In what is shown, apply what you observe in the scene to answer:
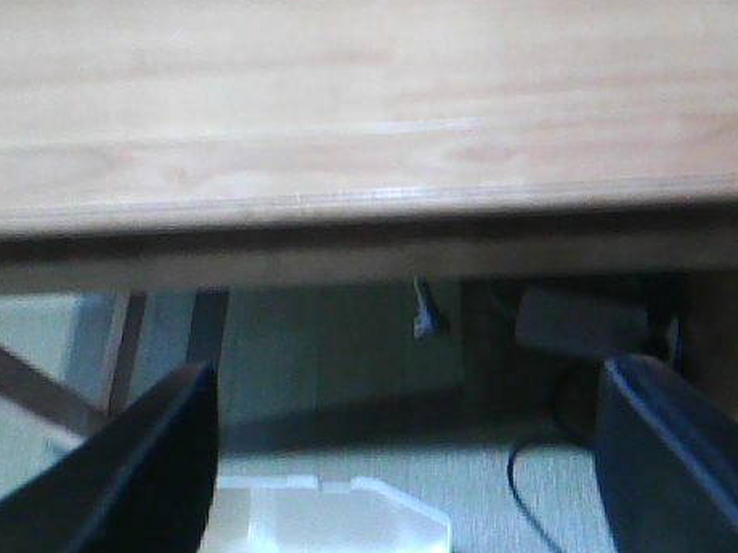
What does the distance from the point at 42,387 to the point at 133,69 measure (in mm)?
480

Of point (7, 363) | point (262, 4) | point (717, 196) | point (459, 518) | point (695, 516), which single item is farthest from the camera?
point (459, 518)

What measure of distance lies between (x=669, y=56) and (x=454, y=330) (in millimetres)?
767

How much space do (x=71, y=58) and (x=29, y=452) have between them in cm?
84.0

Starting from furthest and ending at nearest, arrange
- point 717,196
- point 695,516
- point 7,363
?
point 7,363, point 717,196, point 695,516

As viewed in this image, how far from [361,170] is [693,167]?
165 millimetres

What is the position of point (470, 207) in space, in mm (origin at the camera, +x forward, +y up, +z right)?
(390, 34, 50)

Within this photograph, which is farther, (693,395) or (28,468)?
(28,468)

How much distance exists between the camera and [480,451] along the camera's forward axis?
108.4 cm

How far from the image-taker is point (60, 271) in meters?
0.51

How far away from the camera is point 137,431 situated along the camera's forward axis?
0.10 metres

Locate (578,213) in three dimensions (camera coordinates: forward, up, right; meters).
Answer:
(0.397, 0.032, 0.106)

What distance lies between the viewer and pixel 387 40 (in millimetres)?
445

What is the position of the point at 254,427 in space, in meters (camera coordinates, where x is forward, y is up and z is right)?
(1.136, -0.208, -0.157)

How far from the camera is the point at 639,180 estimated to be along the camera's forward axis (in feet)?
1.26

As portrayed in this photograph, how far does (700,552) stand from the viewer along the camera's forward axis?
87 millimetres

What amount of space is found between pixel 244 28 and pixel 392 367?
2.435ft

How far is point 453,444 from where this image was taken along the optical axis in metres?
1.09

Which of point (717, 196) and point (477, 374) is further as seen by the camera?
point (477, 374)

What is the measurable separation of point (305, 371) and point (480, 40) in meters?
0.78

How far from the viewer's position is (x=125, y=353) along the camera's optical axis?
3.478 ft

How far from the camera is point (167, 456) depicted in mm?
95

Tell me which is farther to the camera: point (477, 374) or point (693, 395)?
point (477, 374)
